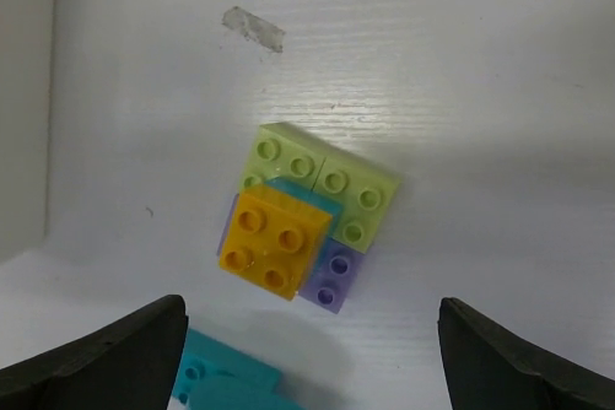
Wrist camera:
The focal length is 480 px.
**Question:** Give a pixel on the yellow brick, and its distance along the optical axis in mm.
**Answer:** (278, 242), 170 millimetres

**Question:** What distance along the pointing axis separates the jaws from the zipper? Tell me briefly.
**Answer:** I can't tell, because I don't see any zipper.

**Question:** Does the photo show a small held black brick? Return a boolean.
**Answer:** False

